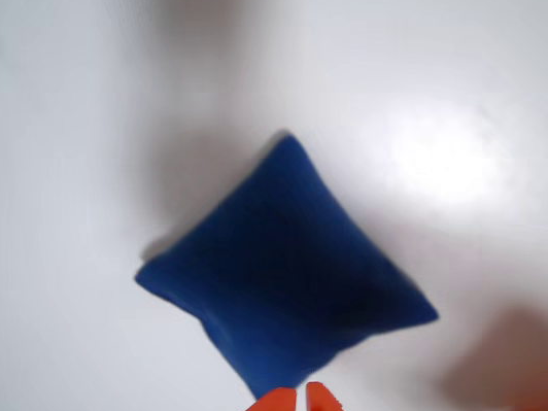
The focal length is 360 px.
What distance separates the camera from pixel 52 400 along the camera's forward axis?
0.221 metres

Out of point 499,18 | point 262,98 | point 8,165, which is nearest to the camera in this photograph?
point 499,18

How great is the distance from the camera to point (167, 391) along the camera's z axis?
19.5cm

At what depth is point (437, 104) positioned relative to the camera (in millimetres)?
124

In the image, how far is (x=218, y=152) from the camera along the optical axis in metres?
0.159

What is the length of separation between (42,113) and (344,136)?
145 millimetres

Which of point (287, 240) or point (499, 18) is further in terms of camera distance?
point (287, 240)

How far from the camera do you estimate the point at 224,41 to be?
146 millimetres

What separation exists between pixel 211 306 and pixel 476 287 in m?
0.114

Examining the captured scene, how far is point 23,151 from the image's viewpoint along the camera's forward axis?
18.4 centimetres

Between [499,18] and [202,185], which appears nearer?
[499,18]

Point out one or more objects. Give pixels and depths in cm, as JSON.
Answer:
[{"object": "blue bag", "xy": [285, 270], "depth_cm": 15.4}]

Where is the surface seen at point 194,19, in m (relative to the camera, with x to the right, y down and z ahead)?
(-0.032, -0.076, 0.148)

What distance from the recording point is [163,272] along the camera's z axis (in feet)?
0.570

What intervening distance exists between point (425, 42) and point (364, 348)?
0.124m

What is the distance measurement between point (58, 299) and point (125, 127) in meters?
0.105

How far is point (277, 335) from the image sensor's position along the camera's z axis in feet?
0.536

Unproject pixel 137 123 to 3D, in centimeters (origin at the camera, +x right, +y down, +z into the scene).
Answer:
(-6.4, -3.9, 17.0)
